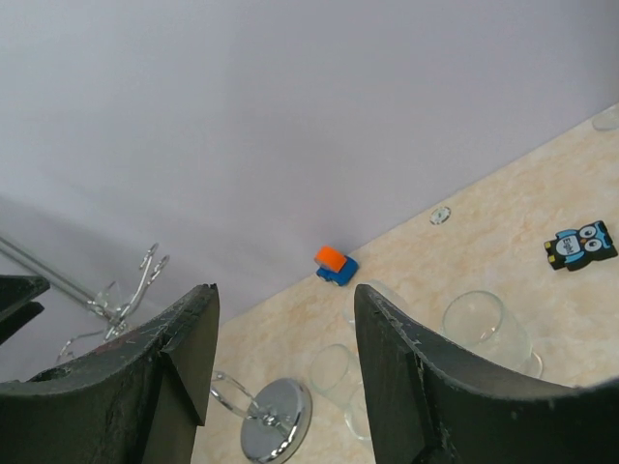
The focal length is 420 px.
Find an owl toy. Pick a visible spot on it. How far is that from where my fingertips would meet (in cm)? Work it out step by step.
Where the fingertips would meet: pixel (283, 292), depth ≈ 14.9 cm
Owl toy: pixel (582, 246), depth ≈ 50.8 cm
Ahead = object depth - fingertip depth = 50.8 - 14.9 = 35.9 cm
Right of the fingertips ≈ 35.8 cm
Down from the fingertips ≈ -0.7 cm
Distance = sqrt(ahead^2 + right^2 + down^2) = sqrt(35.9^2 + 35.8^2 + (-0.7)^2) = 50.7 cm
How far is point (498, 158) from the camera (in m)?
0.72
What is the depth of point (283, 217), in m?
0.85
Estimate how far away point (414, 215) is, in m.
0.81
